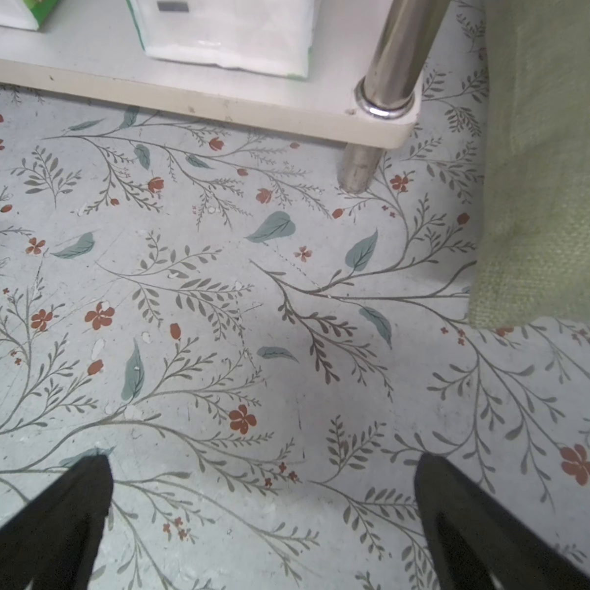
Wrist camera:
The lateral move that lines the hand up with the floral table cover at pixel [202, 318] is 3.8 cm left.
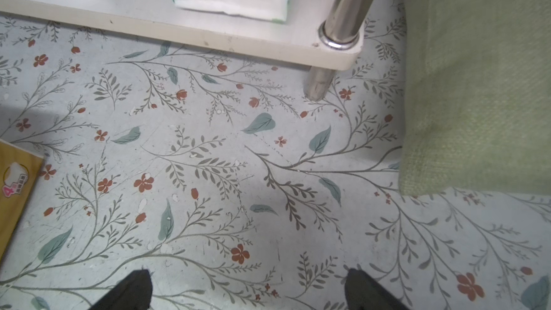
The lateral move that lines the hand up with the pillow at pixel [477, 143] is 12.1 cm right.
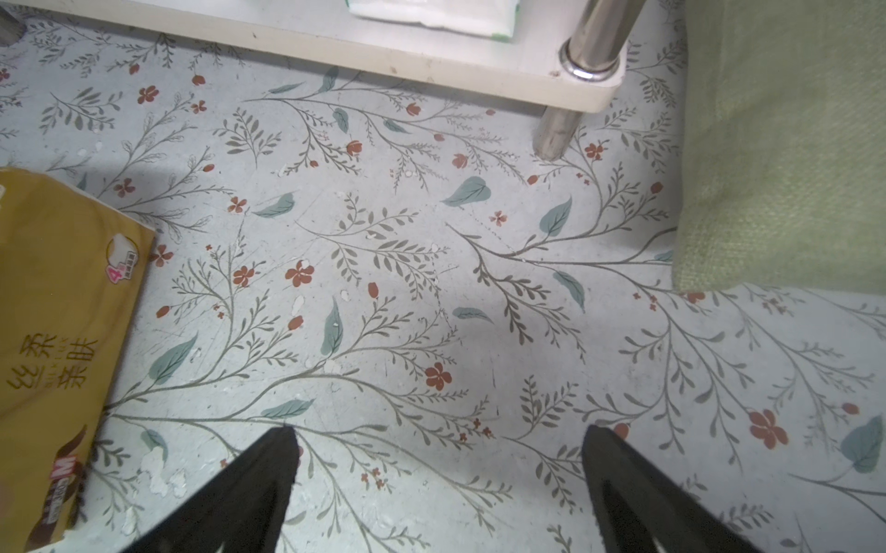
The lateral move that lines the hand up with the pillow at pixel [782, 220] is 12.6 cm right.
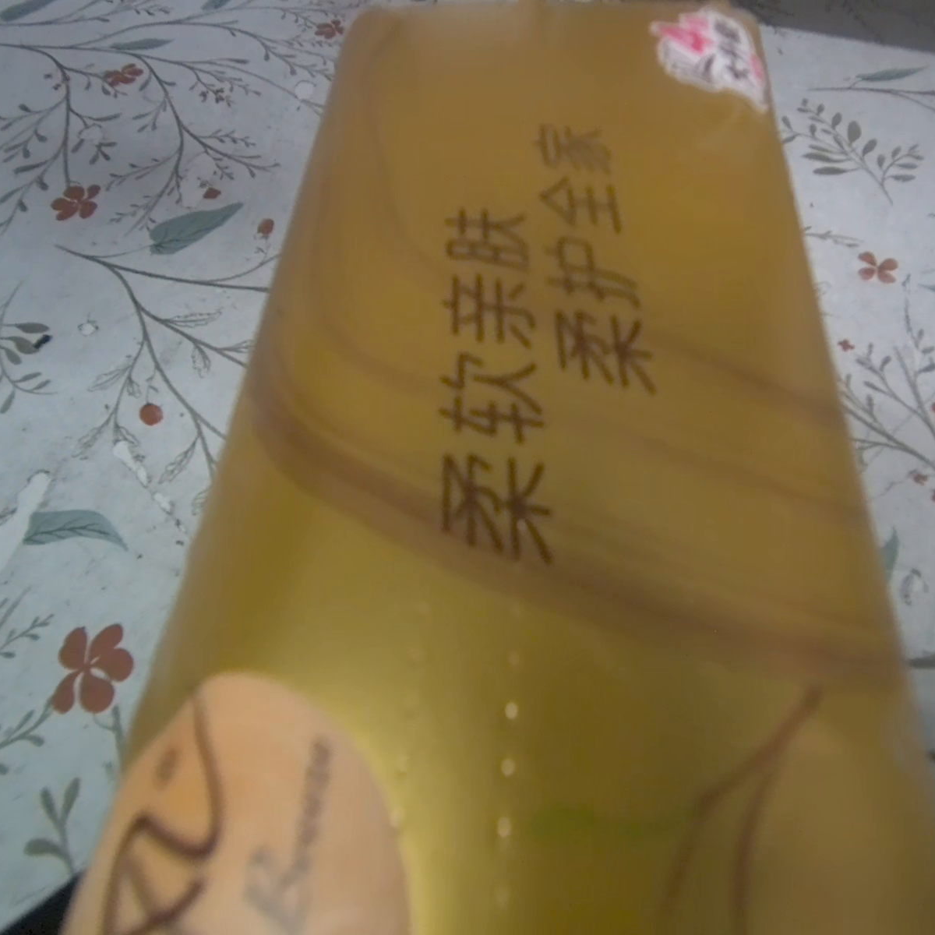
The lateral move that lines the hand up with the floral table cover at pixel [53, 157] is 19.4 cm left.
